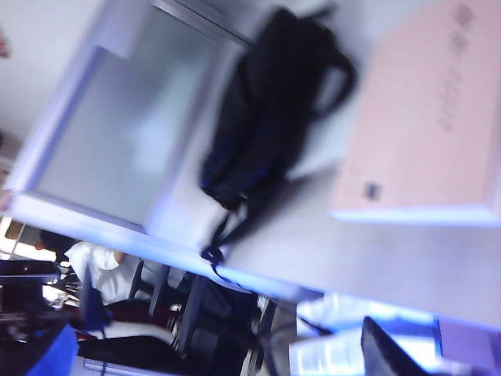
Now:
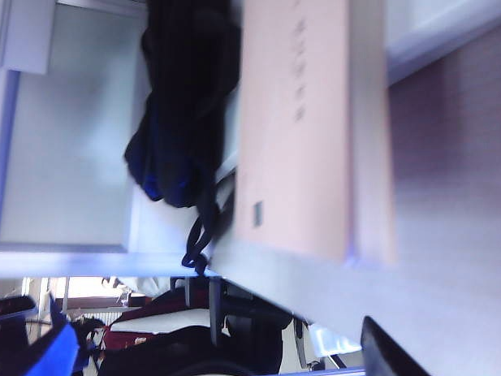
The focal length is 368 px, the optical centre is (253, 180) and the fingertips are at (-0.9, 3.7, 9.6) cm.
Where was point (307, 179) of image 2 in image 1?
[446, 162]
